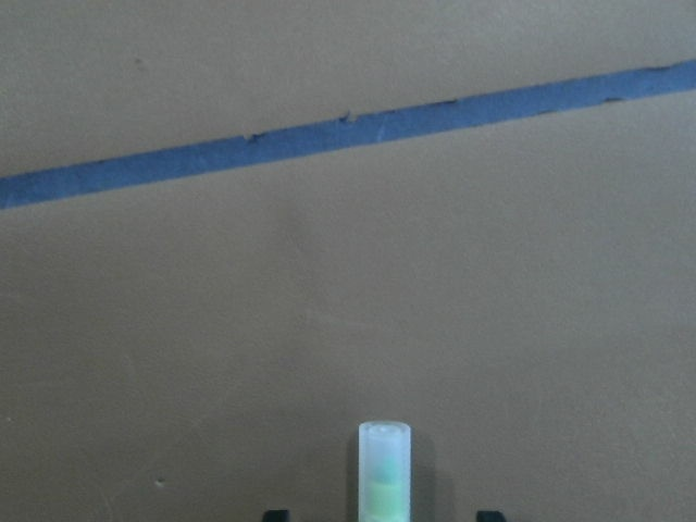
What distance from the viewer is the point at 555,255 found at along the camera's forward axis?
166 mm

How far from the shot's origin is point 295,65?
164 mm

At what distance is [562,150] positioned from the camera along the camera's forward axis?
6.59 inches

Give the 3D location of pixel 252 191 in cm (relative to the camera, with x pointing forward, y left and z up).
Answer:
(16.1, 3.0, 2.3)

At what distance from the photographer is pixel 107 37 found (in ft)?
0.53

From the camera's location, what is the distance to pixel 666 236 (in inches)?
6.62

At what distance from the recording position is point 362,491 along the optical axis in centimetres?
15.4

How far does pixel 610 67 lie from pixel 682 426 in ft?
0.40

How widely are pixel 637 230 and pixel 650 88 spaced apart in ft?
0.16

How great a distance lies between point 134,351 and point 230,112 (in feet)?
0.27

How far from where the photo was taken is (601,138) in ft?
0.55

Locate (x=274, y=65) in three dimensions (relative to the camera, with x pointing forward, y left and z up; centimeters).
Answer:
(16.3, 2.4, 6.4)

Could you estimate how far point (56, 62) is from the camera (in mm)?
159

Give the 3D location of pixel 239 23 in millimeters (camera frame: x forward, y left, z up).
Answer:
(163, 35, 78)

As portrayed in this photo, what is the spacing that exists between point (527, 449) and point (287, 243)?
0.10m

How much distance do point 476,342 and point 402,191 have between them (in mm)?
54

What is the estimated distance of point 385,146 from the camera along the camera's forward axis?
6.47 inches
